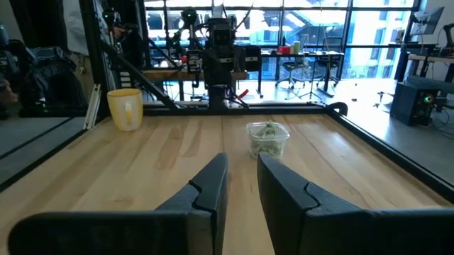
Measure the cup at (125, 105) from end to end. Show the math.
True size ≈ 12.0 cm
Edge pixels: (123, 88), (130, 130)
Apparent size = √((130 - 123)² + (130 - 88)²) = 43 px
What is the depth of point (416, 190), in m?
0.382
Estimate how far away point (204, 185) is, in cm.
7.3
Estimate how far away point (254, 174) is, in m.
0.433
